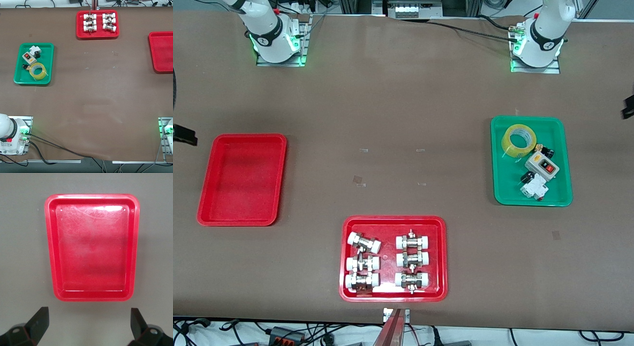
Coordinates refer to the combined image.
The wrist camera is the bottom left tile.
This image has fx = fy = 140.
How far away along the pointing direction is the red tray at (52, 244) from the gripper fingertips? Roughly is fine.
26 centimeters
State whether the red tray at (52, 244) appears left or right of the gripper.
Left
